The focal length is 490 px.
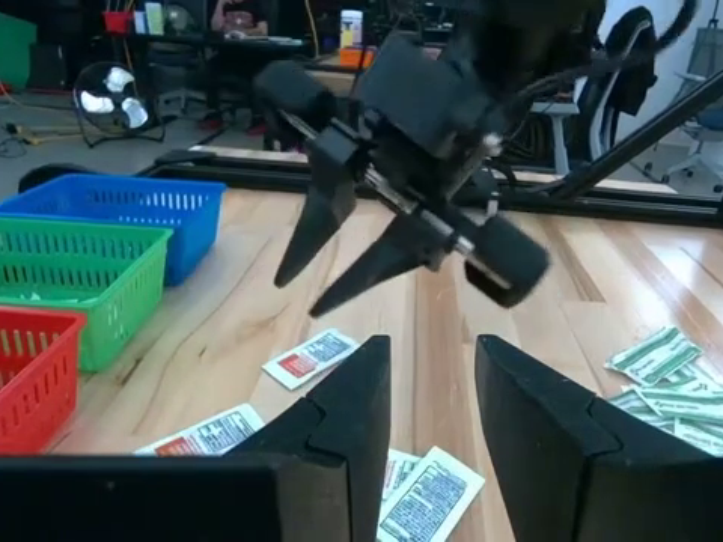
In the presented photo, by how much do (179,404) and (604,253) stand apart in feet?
1.395

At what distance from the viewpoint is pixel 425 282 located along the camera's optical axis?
1.401 ft

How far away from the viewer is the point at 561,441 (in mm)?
64

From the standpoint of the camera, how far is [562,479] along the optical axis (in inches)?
2.49

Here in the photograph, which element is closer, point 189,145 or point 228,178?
point 228,178

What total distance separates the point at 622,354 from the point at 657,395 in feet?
0.158

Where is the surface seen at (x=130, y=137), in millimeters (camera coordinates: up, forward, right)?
(1019, 3836, -1761)

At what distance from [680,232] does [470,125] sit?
471 mm

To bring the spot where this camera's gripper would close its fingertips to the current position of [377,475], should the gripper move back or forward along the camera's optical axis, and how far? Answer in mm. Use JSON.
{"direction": "back", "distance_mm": 27}

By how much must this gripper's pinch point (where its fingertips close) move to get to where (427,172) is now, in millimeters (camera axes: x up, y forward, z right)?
(69, 135, 16)

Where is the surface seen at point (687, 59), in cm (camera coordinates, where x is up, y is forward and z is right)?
(144.3, 317.0, 222.2)

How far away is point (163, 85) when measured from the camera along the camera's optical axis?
3.759 m

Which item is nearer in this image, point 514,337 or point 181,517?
point 181,517

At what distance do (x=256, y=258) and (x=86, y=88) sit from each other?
154.03 inches

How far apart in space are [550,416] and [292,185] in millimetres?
580

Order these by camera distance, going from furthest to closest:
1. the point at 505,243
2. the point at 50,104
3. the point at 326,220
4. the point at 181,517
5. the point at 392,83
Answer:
1. the point at 50,104
2. the point at 326,220
3. the point at 505,243
4. the point at 392,83
5. the point at 181,517

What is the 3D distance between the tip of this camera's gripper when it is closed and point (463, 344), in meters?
0.246

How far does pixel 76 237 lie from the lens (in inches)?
14.79

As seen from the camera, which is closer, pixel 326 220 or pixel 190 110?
pixel 326 220

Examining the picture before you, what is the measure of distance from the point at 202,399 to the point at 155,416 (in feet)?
0.084

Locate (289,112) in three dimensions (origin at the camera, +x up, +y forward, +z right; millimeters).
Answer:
(87, 270, -39)

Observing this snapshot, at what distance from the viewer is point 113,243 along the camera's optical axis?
0.374 m

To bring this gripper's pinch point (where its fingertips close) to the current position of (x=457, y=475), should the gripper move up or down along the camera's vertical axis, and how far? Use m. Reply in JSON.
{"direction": "down", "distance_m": 0.084}

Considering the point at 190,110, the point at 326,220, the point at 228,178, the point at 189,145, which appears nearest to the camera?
the point at 326,220

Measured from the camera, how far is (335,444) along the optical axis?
0.060 meters

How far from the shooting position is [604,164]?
552mm

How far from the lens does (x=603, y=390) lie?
30.4 cm
